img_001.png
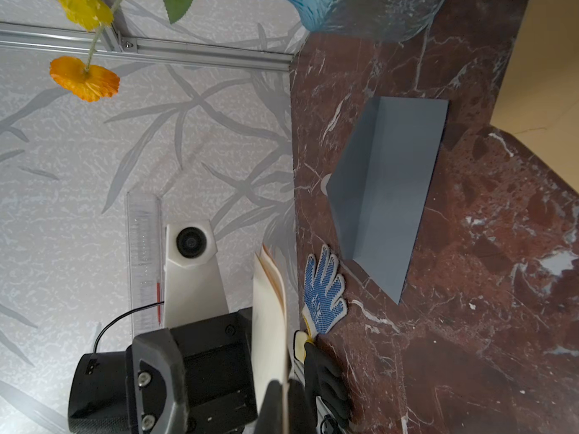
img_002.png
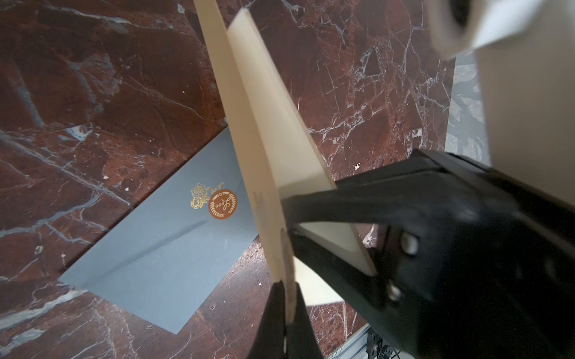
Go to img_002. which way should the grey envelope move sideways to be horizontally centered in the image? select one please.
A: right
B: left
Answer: A
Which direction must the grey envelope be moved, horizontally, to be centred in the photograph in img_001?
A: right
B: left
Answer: B
